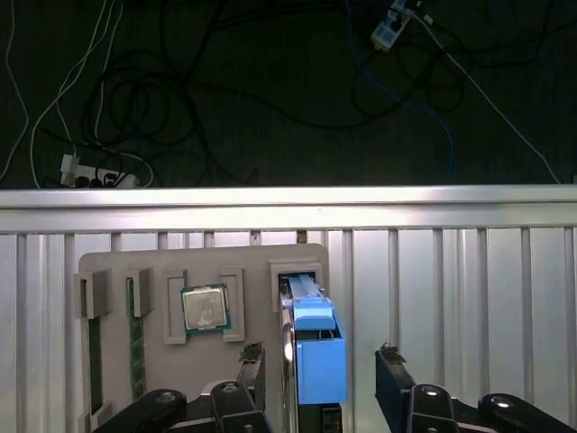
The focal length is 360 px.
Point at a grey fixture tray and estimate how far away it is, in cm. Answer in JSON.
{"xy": [118, 271], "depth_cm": 29.1}
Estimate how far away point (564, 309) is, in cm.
31.4
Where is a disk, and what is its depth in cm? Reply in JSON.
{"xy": [317, 346], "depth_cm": 14.8}
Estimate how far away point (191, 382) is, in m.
0.294
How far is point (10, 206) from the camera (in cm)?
29.8
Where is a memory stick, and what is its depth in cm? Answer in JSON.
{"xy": [136, 343], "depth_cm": 27.9}
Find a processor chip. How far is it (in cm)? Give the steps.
Position in the image: (206, 309)
Edge pixels: (203, 287), (208, 331)
Span in the image = sqrt((208 - 203)**2 + (331 - 287)**2) = 44 px
Physical span ~ 3.5 cm
Distance from the camera = focal length * physical span / span in the image = 360 * 3.5 / 44 = 28.6 cm
